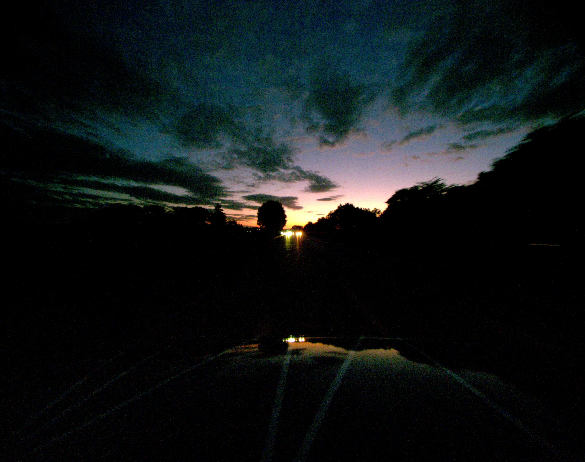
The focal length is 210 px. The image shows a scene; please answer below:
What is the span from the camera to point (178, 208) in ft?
224

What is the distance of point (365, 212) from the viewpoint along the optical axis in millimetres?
58379

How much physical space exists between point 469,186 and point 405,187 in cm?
1540

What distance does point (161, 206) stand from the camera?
68073 mm

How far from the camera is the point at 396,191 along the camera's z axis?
1614 inches

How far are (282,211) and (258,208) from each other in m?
8.45

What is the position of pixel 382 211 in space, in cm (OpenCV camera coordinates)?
(3442, -856, 7987)

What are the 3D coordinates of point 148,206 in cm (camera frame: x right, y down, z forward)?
(-4558, -851, 6455)

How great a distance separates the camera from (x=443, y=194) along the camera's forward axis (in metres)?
31.7

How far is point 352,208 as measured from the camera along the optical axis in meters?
73.3

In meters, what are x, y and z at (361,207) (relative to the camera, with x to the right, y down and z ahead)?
(21.03, -8.11, 63.85)

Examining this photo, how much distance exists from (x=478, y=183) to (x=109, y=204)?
92.3 meters

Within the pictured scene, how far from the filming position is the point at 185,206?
6802cm

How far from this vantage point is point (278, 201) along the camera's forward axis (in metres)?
70.8

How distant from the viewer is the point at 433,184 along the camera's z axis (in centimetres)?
2933
